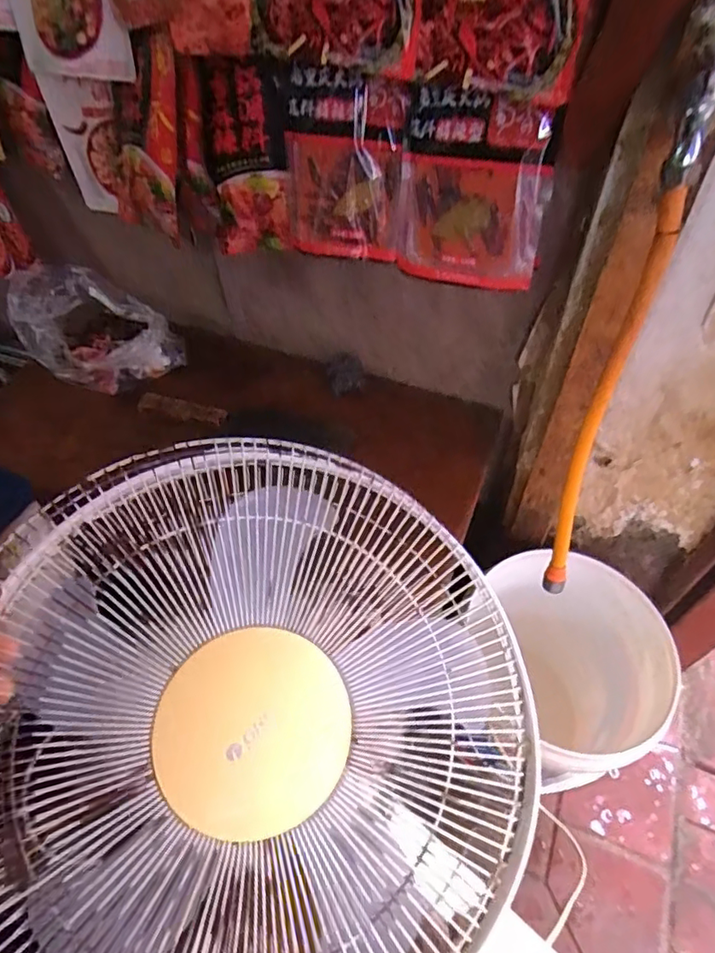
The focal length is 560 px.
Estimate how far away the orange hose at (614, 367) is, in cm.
50.0
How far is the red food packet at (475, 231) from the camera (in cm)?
64.0
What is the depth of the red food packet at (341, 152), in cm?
66.0
